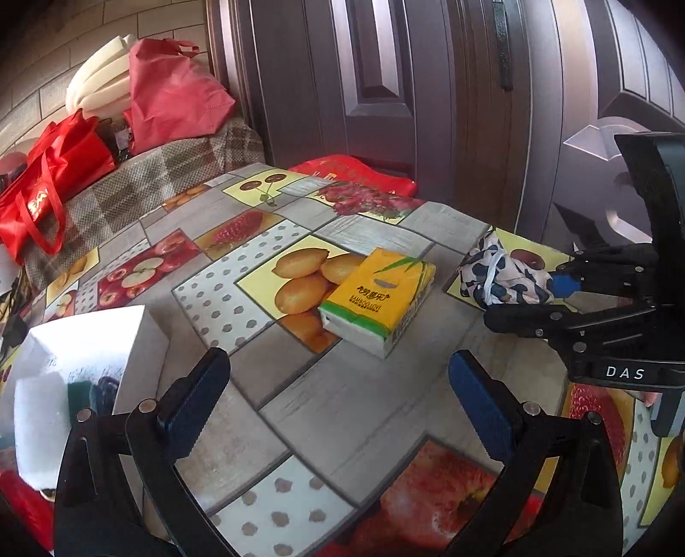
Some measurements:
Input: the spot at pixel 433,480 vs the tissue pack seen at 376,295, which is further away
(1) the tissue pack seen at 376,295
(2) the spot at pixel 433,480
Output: 1
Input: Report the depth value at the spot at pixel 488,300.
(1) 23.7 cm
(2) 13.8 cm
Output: 2
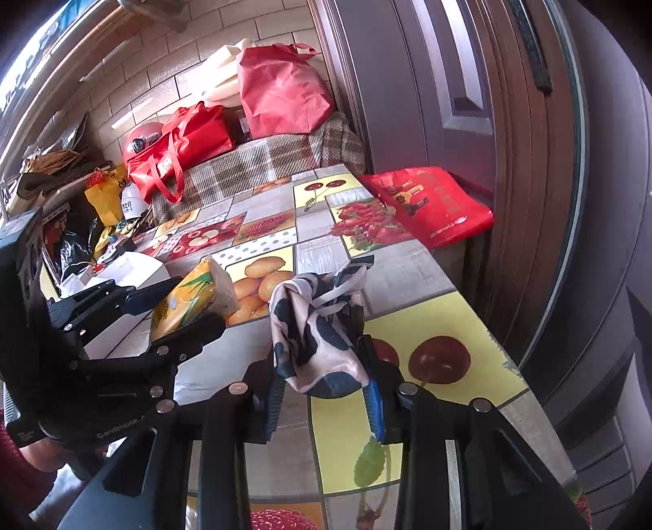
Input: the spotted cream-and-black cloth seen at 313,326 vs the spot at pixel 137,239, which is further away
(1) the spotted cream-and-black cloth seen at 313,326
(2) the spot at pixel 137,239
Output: 2
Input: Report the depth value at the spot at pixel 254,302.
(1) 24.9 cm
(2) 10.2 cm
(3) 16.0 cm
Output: 1
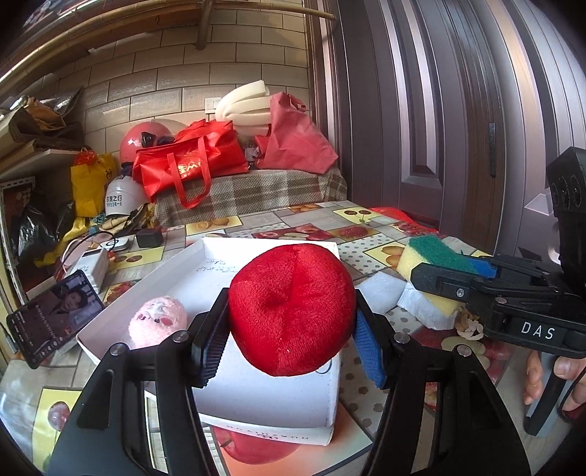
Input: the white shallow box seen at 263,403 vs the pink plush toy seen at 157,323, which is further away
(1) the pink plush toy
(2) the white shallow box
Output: 1
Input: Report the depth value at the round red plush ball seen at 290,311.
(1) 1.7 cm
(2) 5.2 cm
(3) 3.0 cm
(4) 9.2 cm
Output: 4
